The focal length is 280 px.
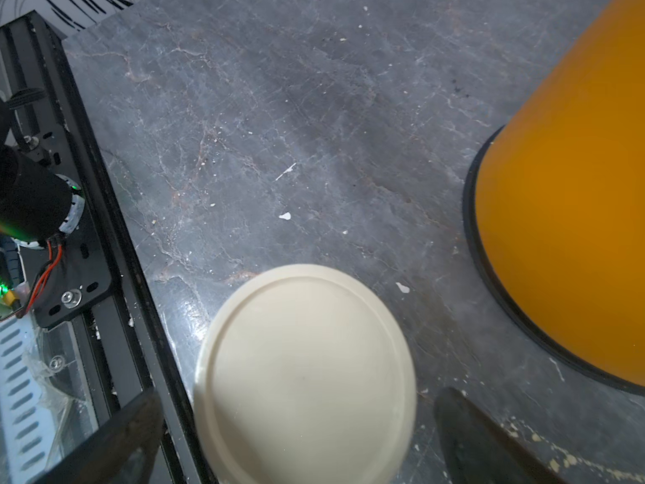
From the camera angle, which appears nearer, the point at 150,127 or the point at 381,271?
the point at 381,271

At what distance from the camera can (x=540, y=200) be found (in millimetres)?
177

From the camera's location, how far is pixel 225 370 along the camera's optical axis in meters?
0.101

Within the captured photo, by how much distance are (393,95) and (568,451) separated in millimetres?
303

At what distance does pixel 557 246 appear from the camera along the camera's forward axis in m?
0.172

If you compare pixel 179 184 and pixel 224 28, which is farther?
pixel 224 28

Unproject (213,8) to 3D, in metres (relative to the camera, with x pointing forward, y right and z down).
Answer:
(0.349, -0.140, -0.278)

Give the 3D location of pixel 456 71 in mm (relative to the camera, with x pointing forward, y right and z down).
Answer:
(306, 138, -166)

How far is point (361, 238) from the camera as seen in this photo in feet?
0.823

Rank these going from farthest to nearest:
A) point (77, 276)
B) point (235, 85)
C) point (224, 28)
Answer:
point (224, 28)
point (235, 85)
point (77, 276)

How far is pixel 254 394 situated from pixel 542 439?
21.7 centimetres

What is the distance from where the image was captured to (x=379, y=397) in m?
0.100

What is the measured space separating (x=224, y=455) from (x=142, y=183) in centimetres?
26.4

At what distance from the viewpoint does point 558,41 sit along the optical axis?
0.316 meters

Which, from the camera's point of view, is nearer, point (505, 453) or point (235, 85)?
point (505, 453)

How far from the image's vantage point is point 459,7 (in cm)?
33.6

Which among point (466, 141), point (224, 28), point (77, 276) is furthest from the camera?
point (224, 28)

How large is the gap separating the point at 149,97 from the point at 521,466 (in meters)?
0.396

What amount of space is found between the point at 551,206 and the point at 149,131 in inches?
13.86

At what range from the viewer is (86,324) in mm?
229

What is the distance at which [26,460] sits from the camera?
0.642 feet

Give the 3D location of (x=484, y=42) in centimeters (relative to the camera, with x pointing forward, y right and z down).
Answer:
(31.8, 17.3, -20.1)

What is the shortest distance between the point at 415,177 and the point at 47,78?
0.454m
